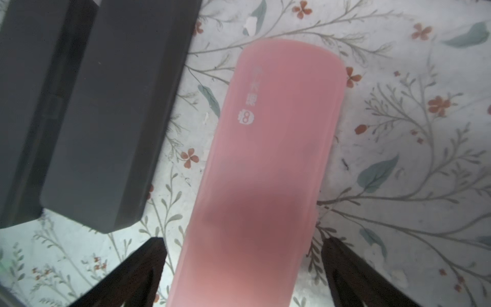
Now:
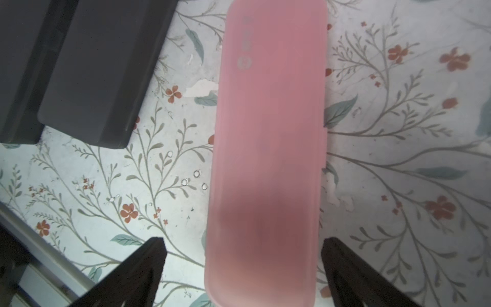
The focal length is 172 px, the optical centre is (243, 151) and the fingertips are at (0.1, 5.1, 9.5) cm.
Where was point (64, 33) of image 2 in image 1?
[64, 98]
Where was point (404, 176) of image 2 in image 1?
[463, 246]
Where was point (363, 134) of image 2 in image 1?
[410, 198]
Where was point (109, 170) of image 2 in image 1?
[123, 247]
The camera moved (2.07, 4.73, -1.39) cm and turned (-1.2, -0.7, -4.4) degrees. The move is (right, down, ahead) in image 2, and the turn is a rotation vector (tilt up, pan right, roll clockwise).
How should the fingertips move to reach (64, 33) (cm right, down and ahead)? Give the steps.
Same point in image 1: (64, 98)
Lens distortion: small, but non-square pixels can throw off triangulation
Depth ≈ 16.6 cm
Right of the camera ≈ -17.4 cm
Down from the camera ≈ -10.6 cm
Offset = (right, down, depth) − fingertips = (-17.4, -10.6, 16.6) − (0.1, 5.1, 9.5) = (-17.5, -15.7, 7.1) cm
Between the fingers? no
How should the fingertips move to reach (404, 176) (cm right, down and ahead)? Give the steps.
Same point in image 1: (463, 246)
Lens distortion: small
Without the rotation = (463, 246) rotated by (1.2, 0.7, 4.4) degrees = (458, 259)
Shift in y = 259 − 176 = 83 px
Pixels from centre = 259 − 151 = 108 px
Depth = (focal length × move down − pixels from centre × move ahead) ÷ shift = (172 × 4.73 − 108 × (-1.39)) ÷ 83 = (813.56 − (-150.12)) ÷ 83 = 963.68 ÷ 83 = 11.6 cm
Right of the camera = (x − centre x) × depth ÷ focal length = (404 − 243) × 11.6 ÷ 172 = 10.9 cm
Down from the camera = (y − centre y) × depth ÷ focal length = (176 − 151) × 11.6 ÷ 172 = 1.7 cm
Offset = (right, down, depth) − fingertips = (10.9, 1.7, 11.6) − (0.1, 5.1, 9.5) = (10.8, -3.4, 2.1) cm
Between the fingers? no
